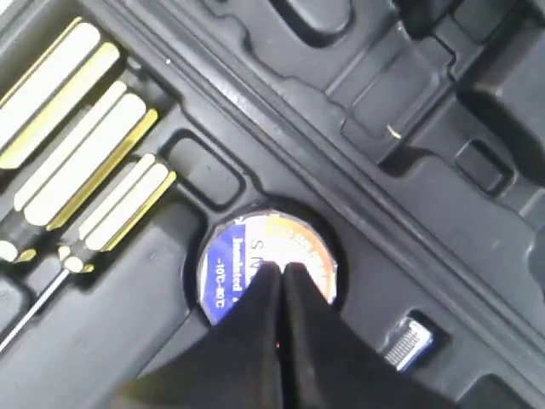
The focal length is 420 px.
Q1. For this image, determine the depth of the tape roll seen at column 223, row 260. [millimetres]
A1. around 155 mm

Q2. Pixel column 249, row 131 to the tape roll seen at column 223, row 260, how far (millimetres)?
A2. around 48 mm

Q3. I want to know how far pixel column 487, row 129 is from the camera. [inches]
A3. around 6.8 in

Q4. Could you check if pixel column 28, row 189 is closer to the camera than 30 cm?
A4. yes

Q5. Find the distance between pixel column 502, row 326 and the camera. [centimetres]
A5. around 16.1 cm

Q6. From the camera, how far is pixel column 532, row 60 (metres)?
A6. around 0.161 m

